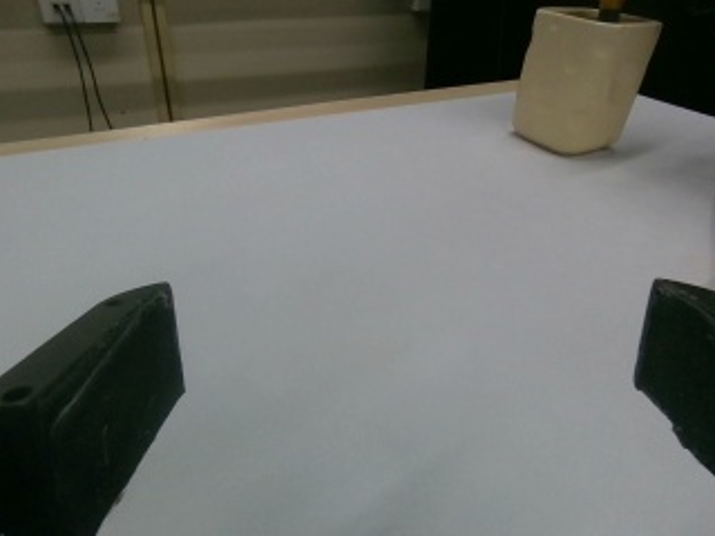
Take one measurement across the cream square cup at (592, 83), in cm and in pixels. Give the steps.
Actual size ~ 9.7 cm
Edges: (523, 66), (636, 94)
Apparent size = sqrt((636 - 523)**2 + (94 - 66)**2) = 116 px
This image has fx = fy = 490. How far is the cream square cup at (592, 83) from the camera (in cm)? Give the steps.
Depth = focal length * actual size / apparent size = 490 * 9.7 / 116 = 41.0 cm
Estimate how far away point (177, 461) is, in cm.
17.1
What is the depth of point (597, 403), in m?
0.203
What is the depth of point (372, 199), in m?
0.340
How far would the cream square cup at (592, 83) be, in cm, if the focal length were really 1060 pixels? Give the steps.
Depth = focal length * actual size / apparent size = 1060 * 9.7 / 116 = 88.6 cm
